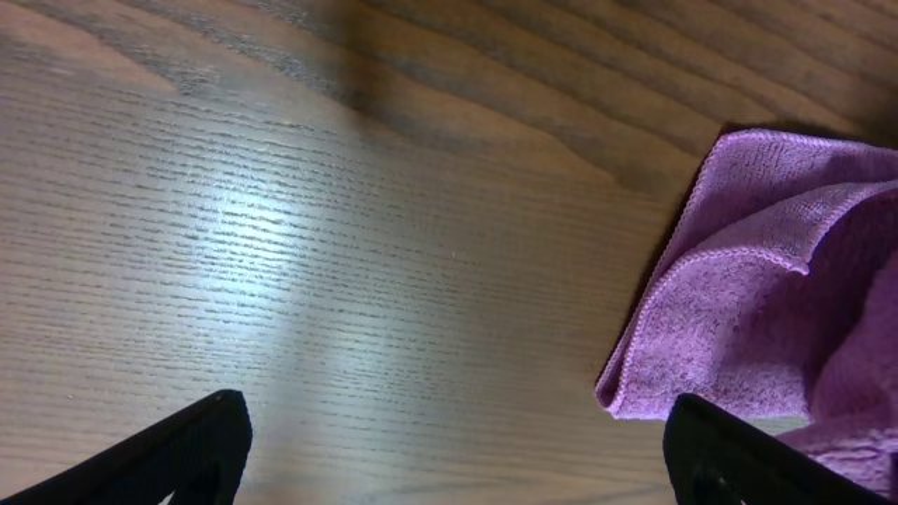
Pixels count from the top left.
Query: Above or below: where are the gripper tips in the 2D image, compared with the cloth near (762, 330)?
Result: below
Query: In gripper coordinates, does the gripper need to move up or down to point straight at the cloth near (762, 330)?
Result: down
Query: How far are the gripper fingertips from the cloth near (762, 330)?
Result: 196 millimeters
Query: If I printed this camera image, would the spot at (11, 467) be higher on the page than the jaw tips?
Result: no
